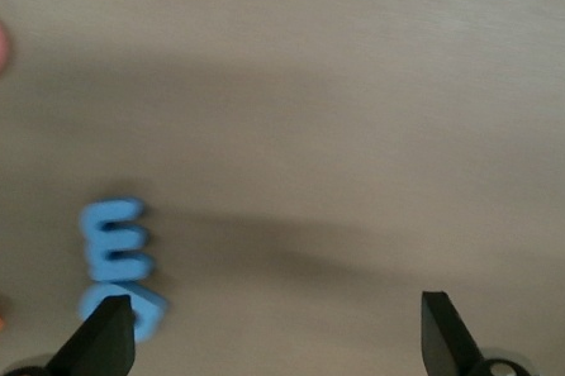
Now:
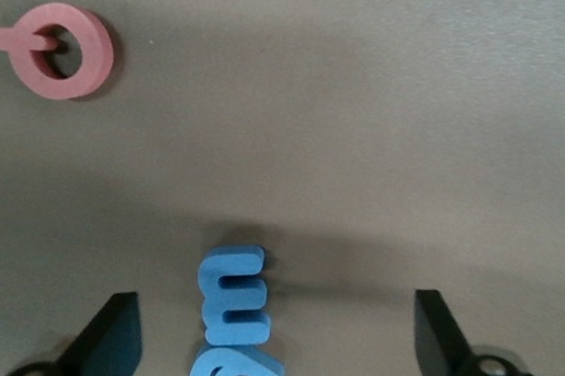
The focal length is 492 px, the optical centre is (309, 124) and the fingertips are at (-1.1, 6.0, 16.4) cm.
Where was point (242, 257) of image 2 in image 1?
[119, 206]
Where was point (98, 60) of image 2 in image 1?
out of view
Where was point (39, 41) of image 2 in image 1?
out of view
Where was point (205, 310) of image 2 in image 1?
[88, 251]
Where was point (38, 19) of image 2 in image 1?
out of view
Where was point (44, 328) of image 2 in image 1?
out of view
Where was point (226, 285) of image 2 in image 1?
[105, 229]
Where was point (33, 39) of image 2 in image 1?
out of view
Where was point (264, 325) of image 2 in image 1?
[142, 264]
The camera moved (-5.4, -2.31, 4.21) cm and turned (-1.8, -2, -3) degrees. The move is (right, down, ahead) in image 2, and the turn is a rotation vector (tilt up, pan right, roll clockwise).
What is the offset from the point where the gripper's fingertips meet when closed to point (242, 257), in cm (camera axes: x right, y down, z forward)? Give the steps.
Match in image 1: (119, 206)
Lens distortion: small
Corrected for the turn = (119, 206) rotated by (1.8, 2, 3) degrees = (136, 180)
Parallax in x = 136 − 242 = -106 px
Pixels from centre = 136 − 309 = -173 px
Depth = (focal length × move right − pixels from centre × move ahead) ÷ parallax = (492 × (-5.4) − (-173) × 4.21) ÷ (-106) = (-2656.8 − (-728.33)) ÷ (-106) = -1928.47 ÷ (-106) = 18.2 cm
Right of the camera = (x − centre x) × depth ÷ focal length = (242 − 309) × 18.2 ÷ 492 = -2.5 cm
Down from the camera = (y − centre y) × depth ÷ focal length = (257 − 124) × 18.2 ÷ 492 = 4.9 cm
Offset = (right, down, depth) − fingertips = (-2.5, 4.9, 18.2) − (-1.1, 6.0, 16.4) = (-1.4, -1.1, 1.8) cm
If I closed now, would that point be between the fingertips? no
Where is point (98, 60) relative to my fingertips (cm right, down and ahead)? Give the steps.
Match in image 1: out of view, so can't triangulate
Depth ≈ 16.5 cm
Right of the camera = (x − centre x) × depth ÷ focal length = (98 − 309) × 16.5 ÷ 492 = -7.1 cm
Down from the camera = (y − centre y) × depth ÷ focal length = (60 − 124) × 16.5 ÷ 492 = -2.1 cm
Offset = (right, down, depth) − fingertips = (-7.1, -2.1, 16.5) − (-1.1, 6.0, 16.4) = (-6.0, -8.1, 0.1) cm
If I closed now, would that point be between the fingertips? no
